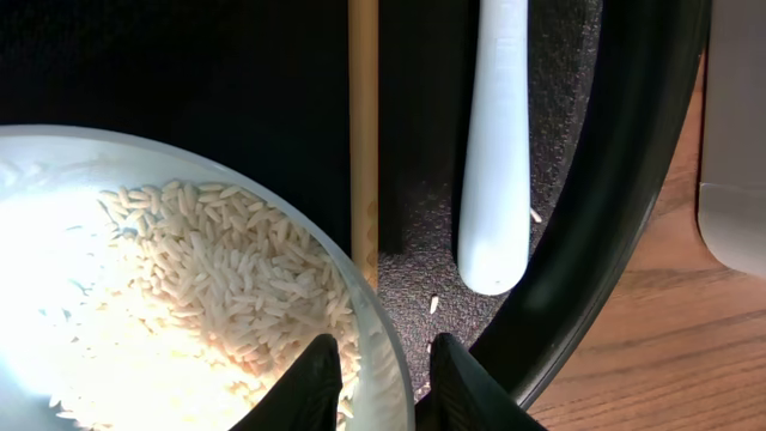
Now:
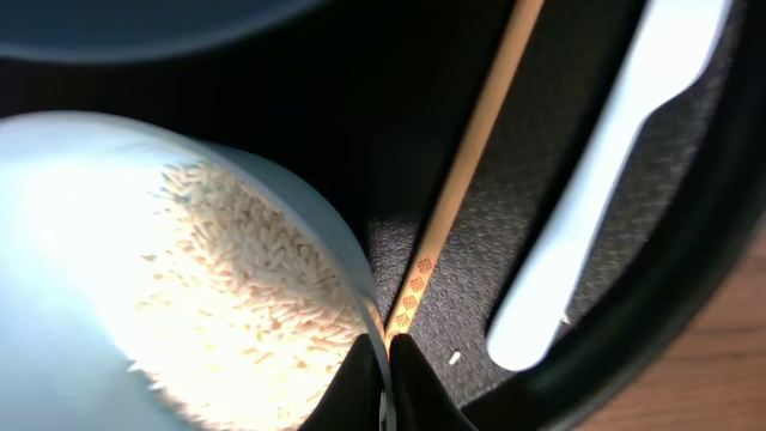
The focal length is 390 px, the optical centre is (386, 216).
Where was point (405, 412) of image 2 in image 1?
on the gripper
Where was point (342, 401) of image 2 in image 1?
on the gripper
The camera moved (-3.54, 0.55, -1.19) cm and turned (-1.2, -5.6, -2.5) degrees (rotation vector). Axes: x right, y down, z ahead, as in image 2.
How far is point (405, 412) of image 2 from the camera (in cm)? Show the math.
Same point in image 1: it moves with the camera, so can't triangulate
Depth by eye: about 6.5 cm
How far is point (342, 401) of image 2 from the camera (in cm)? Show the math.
Same point in image 1: it moves with the camera, so can't triangulate
Depth by eye: about 6.3 cm
